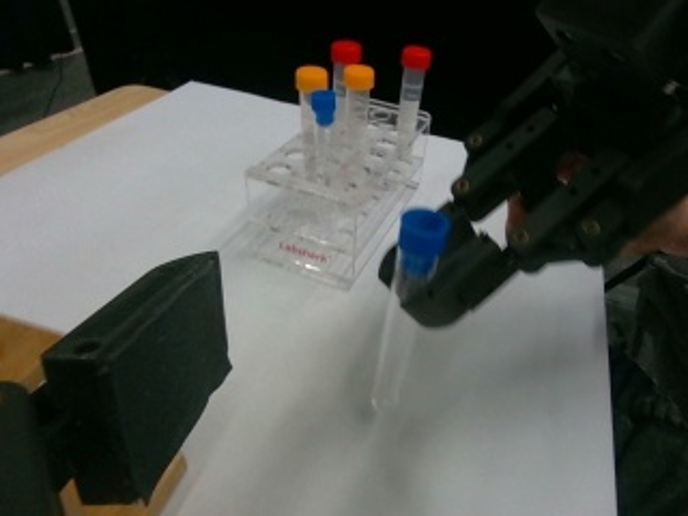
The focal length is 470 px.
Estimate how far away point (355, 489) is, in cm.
22.3
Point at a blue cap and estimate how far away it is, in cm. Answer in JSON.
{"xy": [424, 222], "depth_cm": 16.6}
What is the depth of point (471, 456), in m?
0.24
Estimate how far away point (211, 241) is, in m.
0.35
